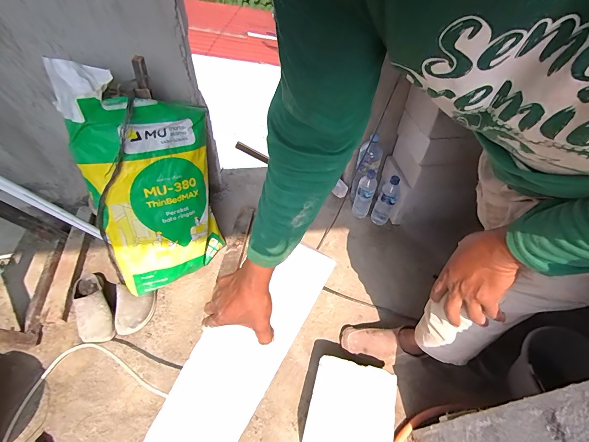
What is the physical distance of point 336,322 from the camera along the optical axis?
98.3 centimetres

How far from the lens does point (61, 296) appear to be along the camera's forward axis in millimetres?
990

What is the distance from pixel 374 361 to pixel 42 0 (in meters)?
1.22

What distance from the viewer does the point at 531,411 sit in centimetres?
40.0

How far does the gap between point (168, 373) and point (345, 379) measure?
0.49m

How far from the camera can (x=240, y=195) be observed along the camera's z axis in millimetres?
1369

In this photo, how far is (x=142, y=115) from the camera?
79.9 centimetres

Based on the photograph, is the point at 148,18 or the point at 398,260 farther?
the point at 398,260

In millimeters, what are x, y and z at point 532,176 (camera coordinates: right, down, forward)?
(270, -51, 341)

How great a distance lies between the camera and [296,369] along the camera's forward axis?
0.89m

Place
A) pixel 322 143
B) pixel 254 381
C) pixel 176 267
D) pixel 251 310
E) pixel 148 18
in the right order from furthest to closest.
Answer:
1. pixel 176 267
2. pixel 148 18
3. pixel 254 381
4. pixel 251 310
5. pixel 322 143

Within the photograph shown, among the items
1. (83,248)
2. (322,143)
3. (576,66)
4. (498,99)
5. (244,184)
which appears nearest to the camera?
(576,66)

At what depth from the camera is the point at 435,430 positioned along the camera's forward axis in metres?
0.67

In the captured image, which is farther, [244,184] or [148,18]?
[244,184]

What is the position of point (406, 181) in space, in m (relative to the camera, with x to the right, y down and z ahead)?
(0.411, -0.144, 1.109)

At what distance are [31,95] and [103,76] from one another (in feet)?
1.29

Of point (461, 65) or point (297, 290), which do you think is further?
point (297, 290)

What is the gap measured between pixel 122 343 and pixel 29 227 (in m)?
0.52

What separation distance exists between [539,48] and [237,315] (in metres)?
0.47

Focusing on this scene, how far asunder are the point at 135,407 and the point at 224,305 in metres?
0.57

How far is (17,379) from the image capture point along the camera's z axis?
0.86 meters

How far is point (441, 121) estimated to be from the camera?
0.89 m

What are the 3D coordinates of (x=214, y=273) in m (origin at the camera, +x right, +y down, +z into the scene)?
(-0.283, 0.186, 1.073)
